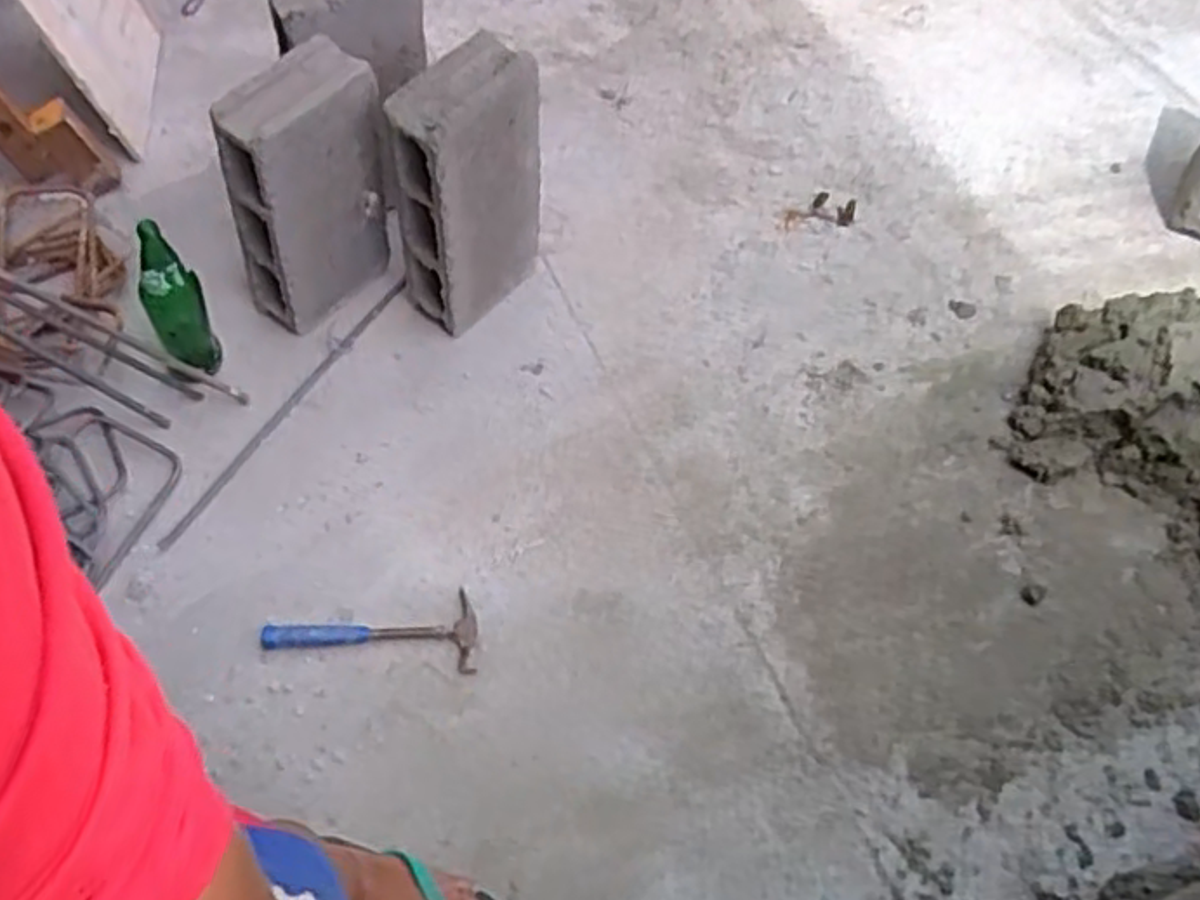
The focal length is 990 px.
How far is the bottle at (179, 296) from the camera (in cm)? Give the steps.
Opposite edges: (147, 217), (196, 368)
Actual size ≈ 21.3 cm
Apparent size = √((196 - 147)² + (368 - 217)²) = 159 px
Distance = focal length · actual size / apparent size = 990 · 21.3 / 159 = 132.6 cm
